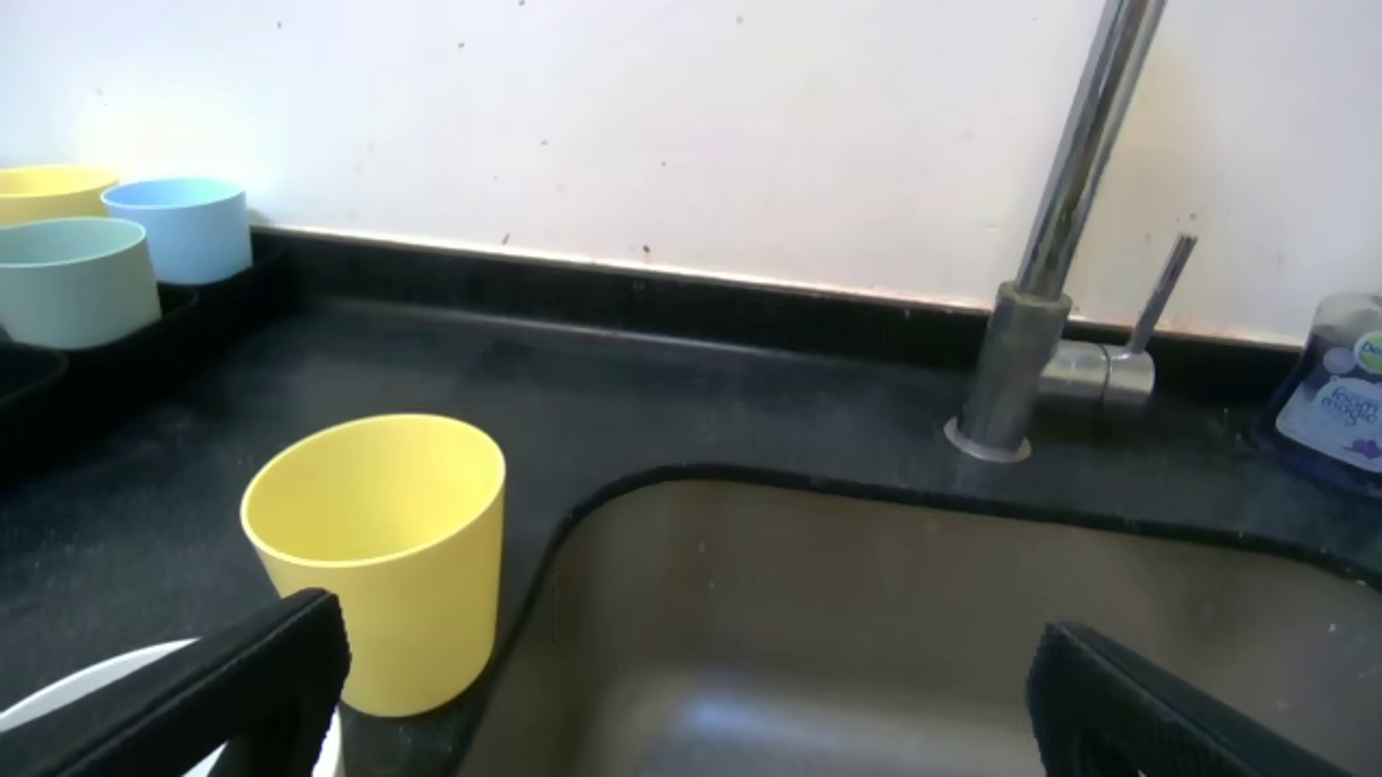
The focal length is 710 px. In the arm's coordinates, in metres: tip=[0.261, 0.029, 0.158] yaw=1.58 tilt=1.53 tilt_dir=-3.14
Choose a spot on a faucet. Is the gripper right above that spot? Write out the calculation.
Faucet: at (1072, 238)
Spot straight below the gripper: below the image
Error right in the image ≈ 0.189 m
Error up in the image ≈ 0.280 m
Image right, in the arm's axes = (cos(yaw), sin(yaw)) = (cos(1.58), sin(1.58)) = (-0.009, 1.000)
Image up, in the arm's axes = (-sin(yaw), cos(yaw)) = (-1.000, -0.009)
Move = error right × image right + error up × image up = 0.189 × (-0.009, 1.000) + 0.280 × (-1.000, -0.009) = (-0.282, 0.186) m
New position = tip + move = (0.261, 0.029) + (-0.282, 0.186) = (-0.021, 0.215) m
Distance to move = √((-0.282)² + 0.186²) = 0.338 m
Lined up (within 0.02 m)? 0.338 ≥ 0.02, so no
